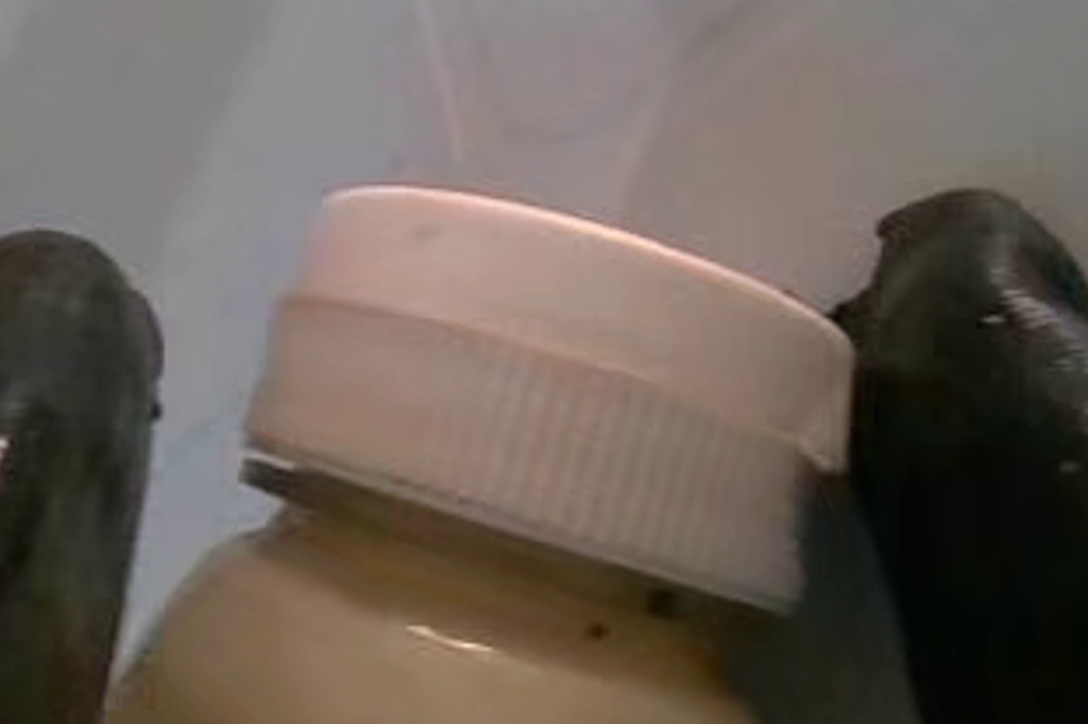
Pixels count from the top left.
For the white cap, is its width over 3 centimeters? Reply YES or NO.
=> NO
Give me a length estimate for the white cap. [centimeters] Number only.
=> 3.8
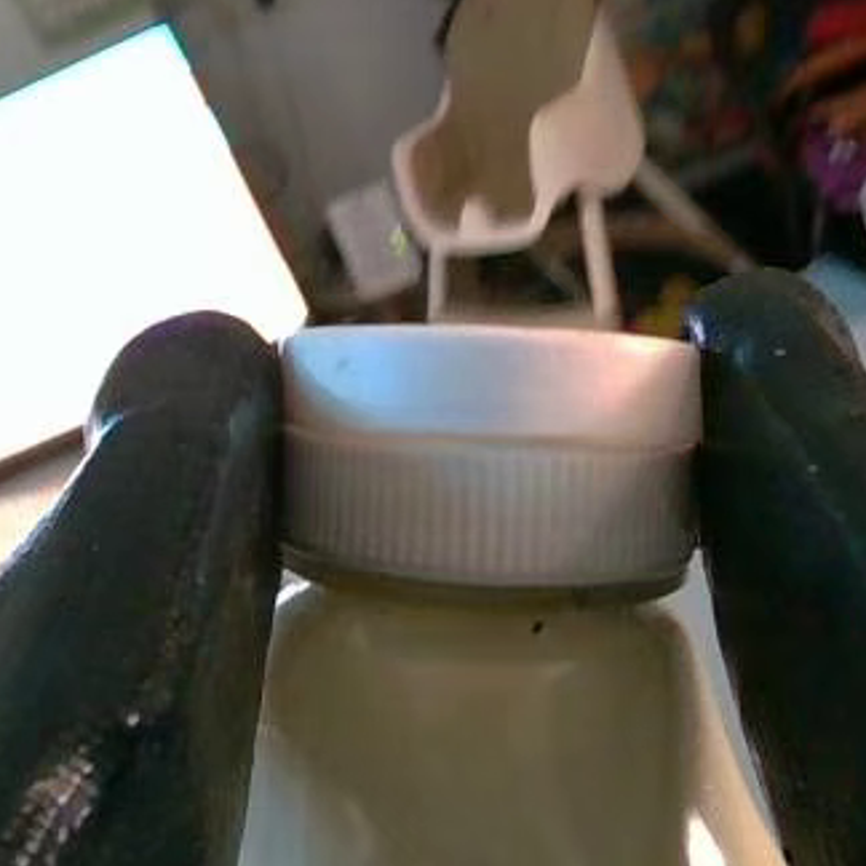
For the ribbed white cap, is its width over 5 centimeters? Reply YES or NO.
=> NO
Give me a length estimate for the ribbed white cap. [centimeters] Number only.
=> 3.3
